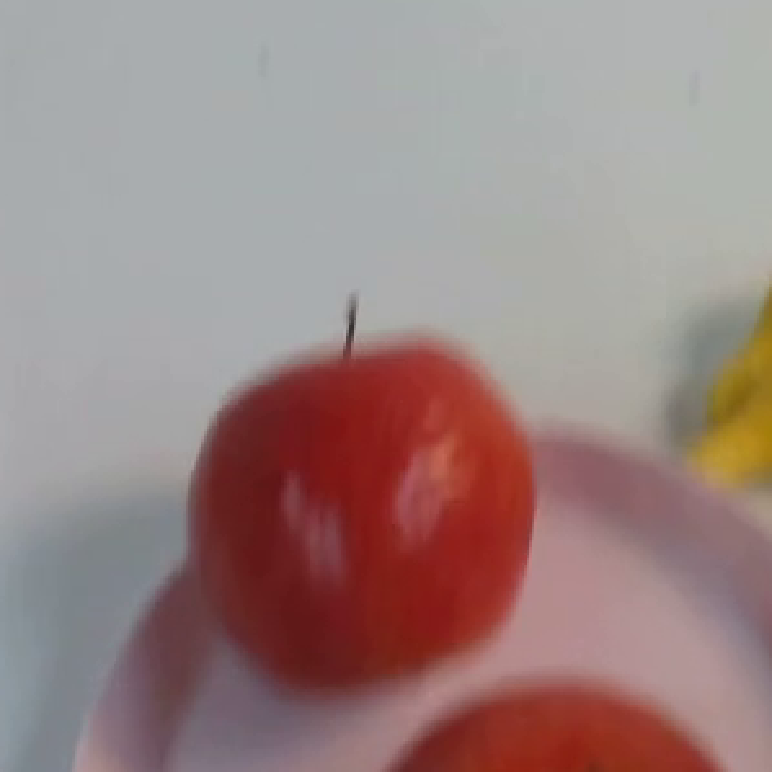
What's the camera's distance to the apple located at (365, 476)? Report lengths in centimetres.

~32.5 centimetres

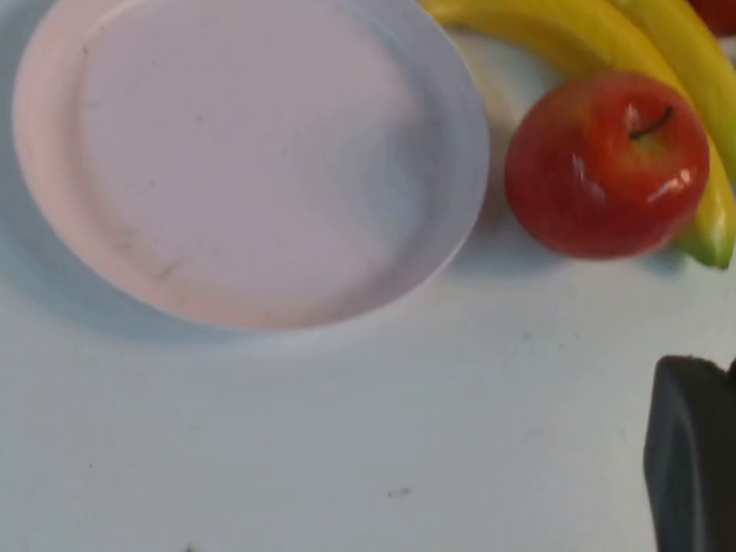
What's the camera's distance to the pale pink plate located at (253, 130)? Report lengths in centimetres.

~33.3 centimetres

